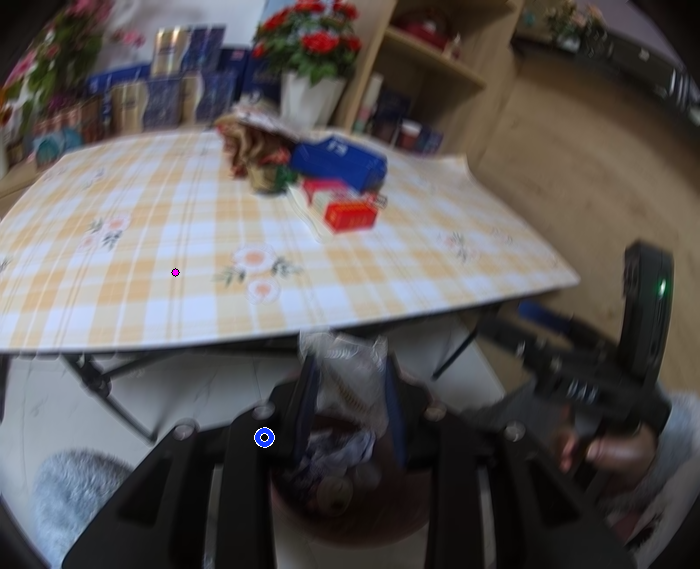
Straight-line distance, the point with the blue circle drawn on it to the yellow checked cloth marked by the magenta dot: 7in.
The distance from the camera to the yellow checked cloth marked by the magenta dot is 7in.
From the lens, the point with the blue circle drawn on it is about 3in away.
